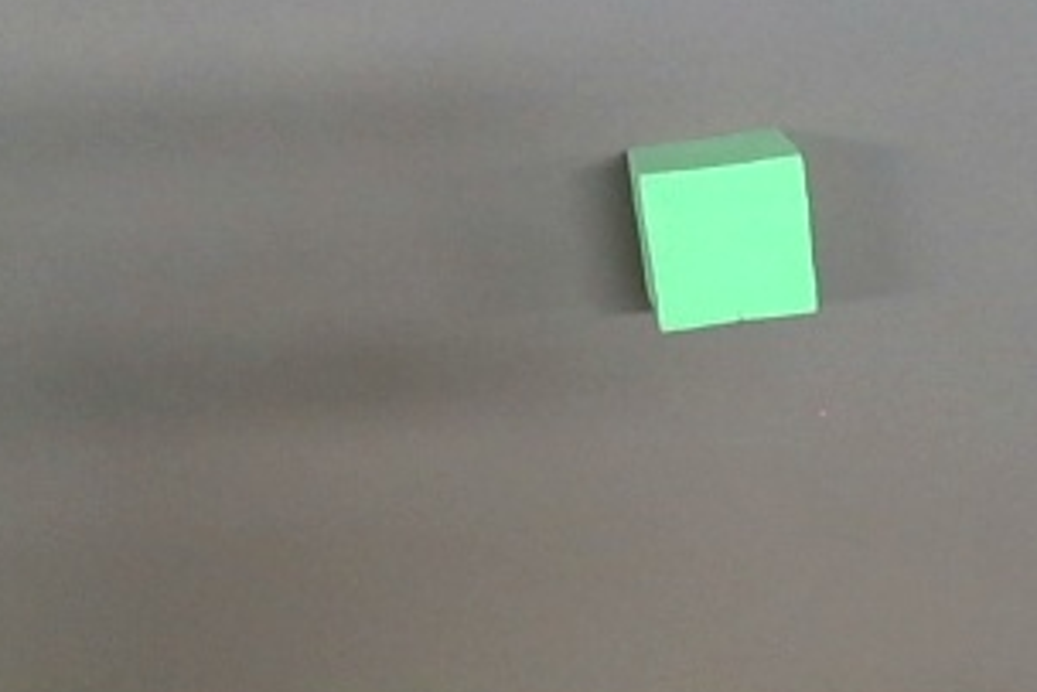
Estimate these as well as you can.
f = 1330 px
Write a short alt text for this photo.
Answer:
A bright green block sits alone on a plain grey surface.
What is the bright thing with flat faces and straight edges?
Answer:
It is a green cube-shaped block.
need width of the green cube at pixel (718, 226)
Answer:
Around 6.2 cm
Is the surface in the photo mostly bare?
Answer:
Yes, mostly bare.
